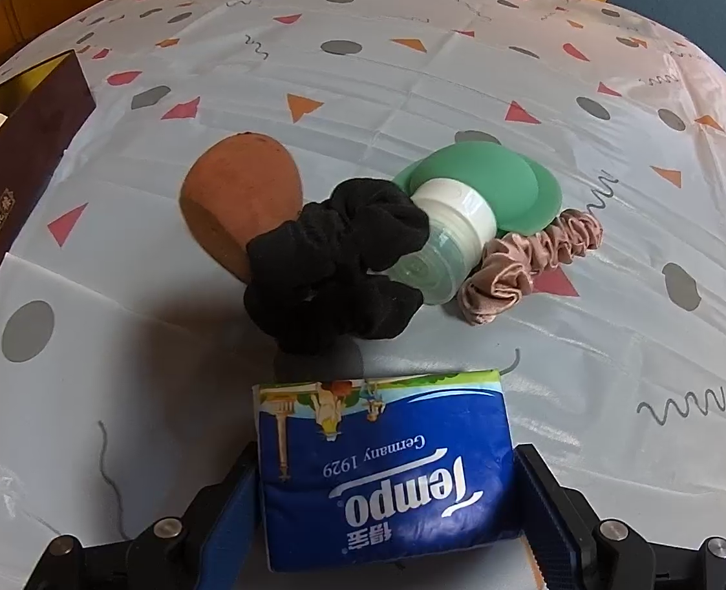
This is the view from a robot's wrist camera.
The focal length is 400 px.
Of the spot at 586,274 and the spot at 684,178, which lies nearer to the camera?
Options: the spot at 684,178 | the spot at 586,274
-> the spot at 586,274
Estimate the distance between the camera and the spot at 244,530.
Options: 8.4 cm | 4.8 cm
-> 8.4 cm
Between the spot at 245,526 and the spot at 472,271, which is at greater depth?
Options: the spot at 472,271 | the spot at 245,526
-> the spot at 472,271
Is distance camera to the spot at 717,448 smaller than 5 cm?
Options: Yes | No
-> No
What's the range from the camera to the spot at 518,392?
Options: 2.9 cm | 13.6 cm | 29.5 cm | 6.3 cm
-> 13.6 cm
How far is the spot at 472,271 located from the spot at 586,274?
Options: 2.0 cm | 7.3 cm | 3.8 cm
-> 7.3 cm
